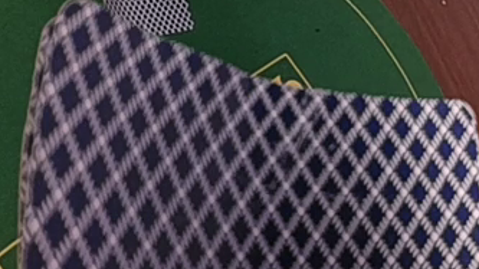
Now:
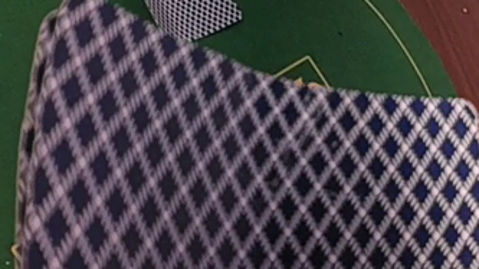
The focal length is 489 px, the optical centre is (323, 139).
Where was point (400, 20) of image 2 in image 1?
[378, 15]
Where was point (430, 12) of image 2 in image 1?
[408, 5]
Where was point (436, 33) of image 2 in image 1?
[415, 26]
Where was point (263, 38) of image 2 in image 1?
[239, 37]
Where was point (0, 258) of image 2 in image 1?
out of view
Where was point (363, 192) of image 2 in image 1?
moved
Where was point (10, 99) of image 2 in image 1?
out of view
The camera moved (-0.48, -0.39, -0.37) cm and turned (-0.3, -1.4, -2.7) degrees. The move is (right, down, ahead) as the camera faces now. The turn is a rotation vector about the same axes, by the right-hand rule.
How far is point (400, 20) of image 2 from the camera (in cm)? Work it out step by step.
In image 1: (378, 15)
Lens distortion: small
Corrected for the turn = (378, 15) rotated by (0.3, 1.4, 2.7) degrees = (396, 15)
Disparity in y = 15 − 20 = -5 px, too small to triangulate
Depth by eye ≈ 40.7 cm
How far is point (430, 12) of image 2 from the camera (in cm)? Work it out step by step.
In image 1: (408, 5)
Lens distortion: too large to triangulate
Depth by eye ≈ 44.3 cm
